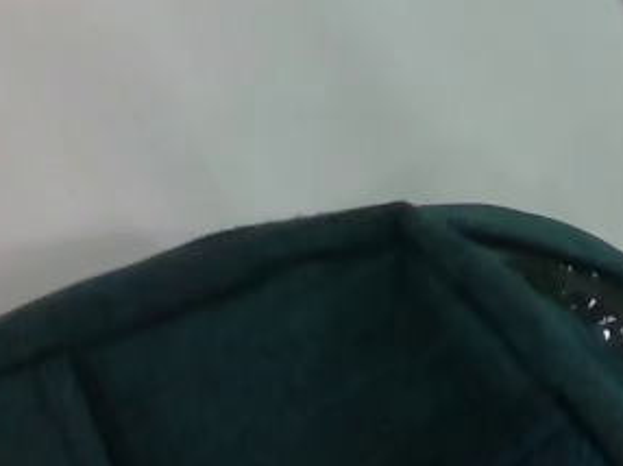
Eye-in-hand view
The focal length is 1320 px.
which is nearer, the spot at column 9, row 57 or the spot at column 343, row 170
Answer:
The spot at column 9, row 57
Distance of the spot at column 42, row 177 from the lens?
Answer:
42.5 cm
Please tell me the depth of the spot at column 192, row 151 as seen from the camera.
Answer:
47.9 cm
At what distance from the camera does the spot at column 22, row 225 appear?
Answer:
41.2 cm
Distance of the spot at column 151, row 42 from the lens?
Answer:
49.0 cm
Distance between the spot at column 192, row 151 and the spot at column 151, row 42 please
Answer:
4.5 cm
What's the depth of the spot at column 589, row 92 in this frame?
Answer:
72.0 cm
